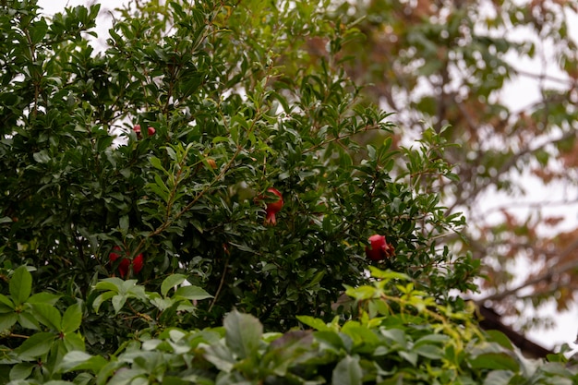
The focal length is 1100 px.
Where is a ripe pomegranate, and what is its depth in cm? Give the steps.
Location: (273, 207)
Endpoints: (270, 223), (276, 188)
Apparent size = √((276 - 270)² + (223 - 188)²) = 36 px
Physical size ≈ 8.9 cm
Distance = focal length · physical size / apparent size = 1100 · 8.9 / 36 = 271.9 cm
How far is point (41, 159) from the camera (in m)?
2.62
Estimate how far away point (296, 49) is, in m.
3.62
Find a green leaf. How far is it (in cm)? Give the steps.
Location: (243, 333)
Endpoints: (234, 310), (250, 355)
Apparent size = √((250 - 234)² + (355 - 310)²) = 48 px
Physical size ≈ 8.6 cm
Distance = focal length · physical size / apparent size = 1100 · 8.6 / 48 = 197.1 cm
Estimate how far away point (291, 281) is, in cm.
266.4
